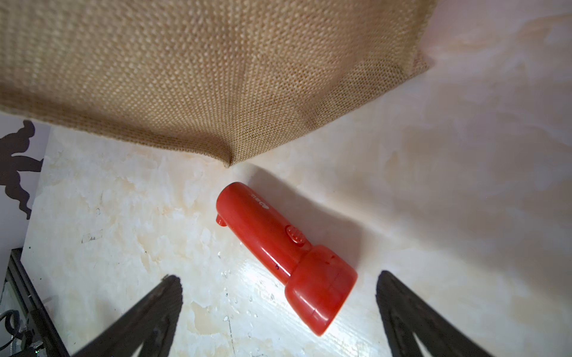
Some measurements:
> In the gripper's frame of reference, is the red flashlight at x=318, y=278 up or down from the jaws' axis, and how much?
2.3 centimetres down.
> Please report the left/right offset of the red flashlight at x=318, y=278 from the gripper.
2.4 centimetres right.
